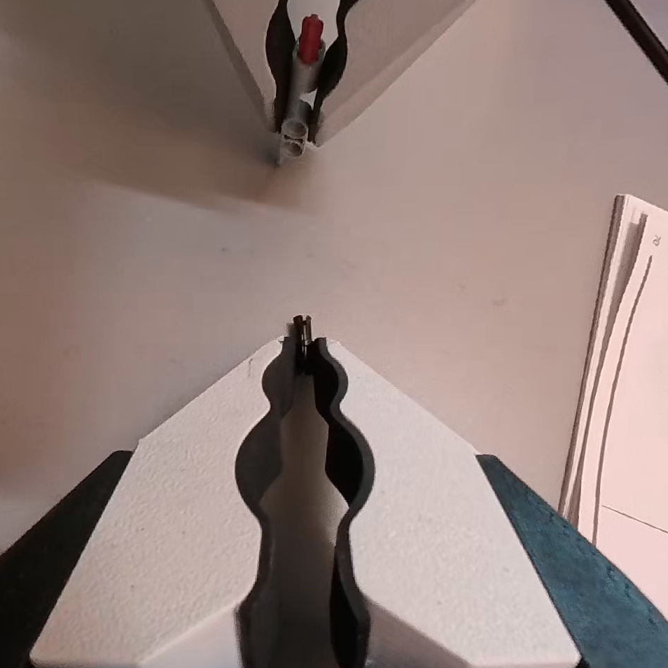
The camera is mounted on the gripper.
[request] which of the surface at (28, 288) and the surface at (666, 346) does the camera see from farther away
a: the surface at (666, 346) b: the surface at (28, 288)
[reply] a: the surface at (666, 346)
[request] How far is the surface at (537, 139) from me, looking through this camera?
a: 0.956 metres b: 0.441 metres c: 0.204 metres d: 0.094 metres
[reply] c: 0.204 metres
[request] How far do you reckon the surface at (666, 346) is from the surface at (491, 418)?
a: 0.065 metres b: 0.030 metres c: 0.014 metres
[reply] a: 0.065 metres
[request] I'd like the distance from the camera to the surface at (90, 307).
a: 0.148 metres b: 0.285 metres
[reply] a: 0.148 metres
